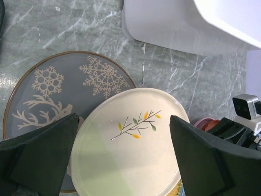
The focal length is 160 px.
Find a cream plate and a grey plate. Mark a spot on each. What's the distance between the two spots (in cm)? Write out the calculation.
Cream plate: pixel (130, 143), depth ≈ 25.4 cm
Grey plate: pixel (53, 90), depth ≈ 22.9 cm
Offset across the image ≈ 13.8 cm
Depth offset = 25.4 − 22.9 = 2.5 cm
Distance = √(offset across the image² + depth offset²) = √(13.8² + 2.5²) = 14.0 cm
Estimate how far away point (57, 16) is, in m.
0.242
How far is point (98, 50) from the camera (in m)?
0.284
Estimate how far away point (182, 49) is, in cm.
36.4
